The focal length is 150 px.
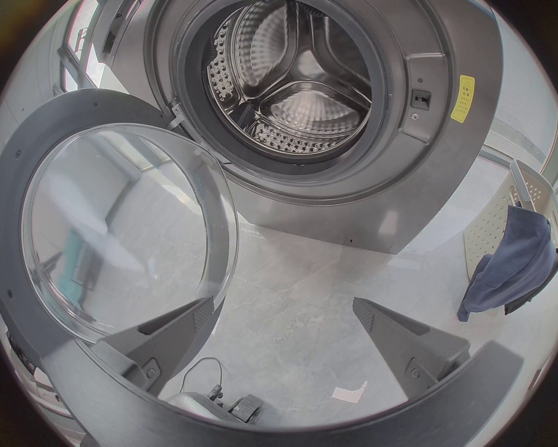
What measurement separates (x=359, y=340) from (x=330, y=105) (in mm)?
710

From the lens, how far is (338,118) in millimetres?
391

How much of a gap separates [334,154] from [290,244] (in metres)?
0.394

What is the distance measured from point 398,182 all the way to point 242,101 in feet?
1.758

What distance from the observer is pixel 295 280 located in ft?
1.689

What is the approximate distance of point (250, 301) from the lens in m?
0.528

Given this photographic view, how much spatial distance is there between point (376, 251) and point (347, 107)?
1.507ft

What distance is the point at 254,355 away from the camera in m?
0.420

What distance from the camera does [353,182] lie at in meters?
0.243

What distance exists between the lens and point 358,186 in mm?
248

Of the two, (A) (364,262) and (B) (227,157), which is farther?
(A) (364,262)

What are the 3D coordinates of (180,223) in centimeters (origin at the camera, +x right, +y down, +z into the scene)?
(-67.8, 0.3, 93.1)

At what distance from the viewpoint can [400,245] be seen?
357mm

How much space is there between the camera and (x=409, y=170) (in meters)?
0.171

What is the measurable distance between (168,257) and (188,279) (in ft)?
0.927

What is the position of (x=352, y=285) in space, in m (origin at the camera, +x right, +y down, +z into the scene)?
(0.237, 0.203, 0.442)

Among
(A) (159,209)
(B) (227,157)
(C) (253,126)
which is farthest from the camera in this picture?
(A) (159,209)

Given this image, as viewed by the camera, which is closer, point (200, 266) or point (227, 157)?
point (227, 157)

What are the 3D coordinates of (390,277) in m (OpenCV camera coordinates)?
(0.359, 0.175, 0.408)

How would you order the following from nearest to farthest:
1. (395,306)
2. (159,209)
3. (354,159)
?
(354,159), (395,306), (159,209)

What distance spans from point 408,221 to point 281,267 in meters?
0.431

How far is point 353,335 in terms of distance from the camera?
1.201 feet

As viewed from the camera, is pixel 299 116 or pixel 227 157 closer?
pixel 227 157
